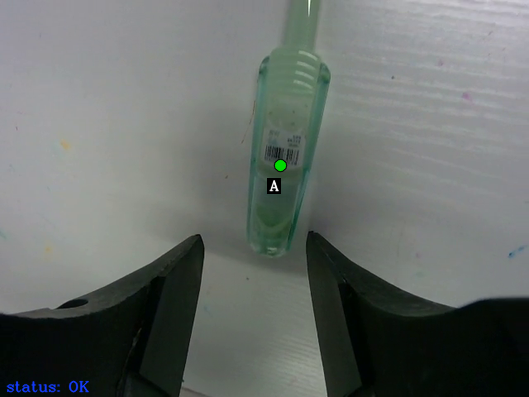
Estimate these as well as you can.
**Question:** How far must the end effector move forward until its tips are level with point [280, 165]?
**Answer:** 0.5 inches

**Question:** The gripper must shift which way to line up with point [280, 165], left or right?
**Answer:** right

